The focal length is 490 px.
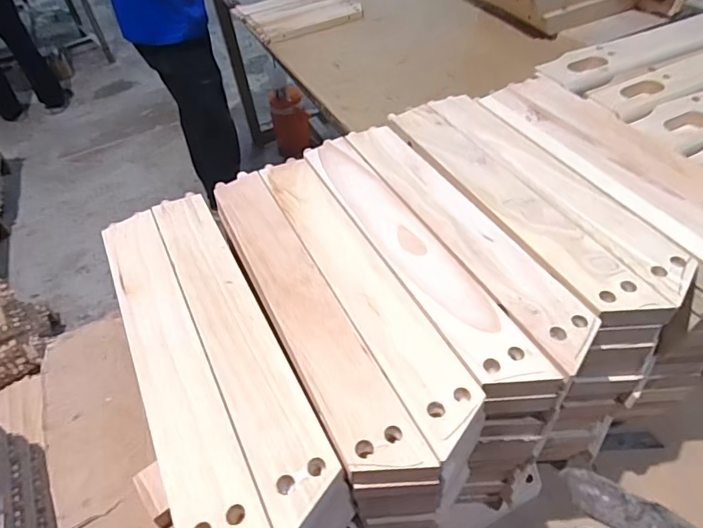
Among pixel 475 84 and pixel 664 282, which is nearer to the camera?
pixel 664 282

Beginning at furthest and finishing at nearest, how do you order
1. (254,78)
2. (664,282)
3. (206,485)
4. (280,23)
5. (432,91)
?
(254,78) → (280,23) → (432,91) → (664,282) → (206,485)

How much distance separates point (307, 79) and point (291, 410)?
0.945 metres

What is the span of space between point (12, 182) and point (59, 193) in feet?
0.718

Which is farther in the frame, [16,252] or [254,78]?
[254,78]

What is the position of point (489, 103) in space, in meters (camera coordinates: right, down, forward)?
(0.137, -0.159, 0.482)

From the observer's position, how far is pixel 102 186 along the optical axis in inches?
85.33

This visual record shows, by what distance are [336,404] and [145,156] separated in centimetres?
225.8

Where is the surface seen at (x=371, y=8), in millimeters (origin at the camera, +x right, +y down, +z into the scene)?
(54, -692, 1310)

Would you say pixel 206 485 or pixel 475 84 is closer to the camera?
pixel 206 485

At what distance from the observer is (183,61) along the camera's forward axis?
143.7 cm

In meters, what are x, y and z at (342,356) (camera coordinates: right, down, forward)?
(-0.005, 0.057, 0.303)

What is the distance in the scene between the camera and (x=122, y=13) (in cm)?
132.8

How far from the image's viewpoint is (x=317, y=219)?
0.389 meters

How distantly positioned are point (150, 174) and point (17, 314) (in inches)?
39.95

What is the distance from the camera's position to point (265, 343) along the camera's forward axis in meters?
0.314

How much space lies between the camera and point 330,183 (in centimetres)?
41.9

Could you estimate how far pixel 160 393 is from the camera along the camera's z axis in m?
0.293

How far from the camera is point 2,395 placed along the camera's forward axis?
1307 mm

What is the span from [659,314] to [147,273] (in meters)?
0.353

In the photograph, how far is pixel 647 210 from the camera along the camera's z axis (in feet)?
1.200

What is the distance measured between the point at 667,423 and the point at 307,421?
0.442 meters

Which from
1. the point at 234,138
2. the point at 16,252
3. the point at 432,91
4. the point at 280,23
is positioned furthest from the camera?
the point at 16,252
